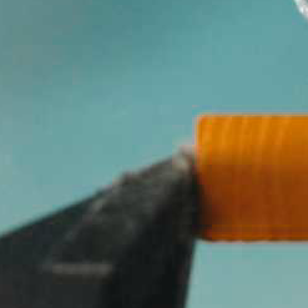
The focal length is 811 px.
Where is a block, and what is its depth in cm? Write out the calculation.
Pixel: (261, 176)
Edges: (260, 115), (260, 241)
Apparent size = 241 - 115 = 126 px
True size ~ 2.3 cm
Depth = focal length * true size / apparent size = 811 * 2.3 / 126 = 14.8 cm
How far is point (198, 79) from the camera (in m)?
0.328
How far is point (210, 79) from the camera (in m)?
0.328
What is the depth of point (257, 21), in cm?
33.2
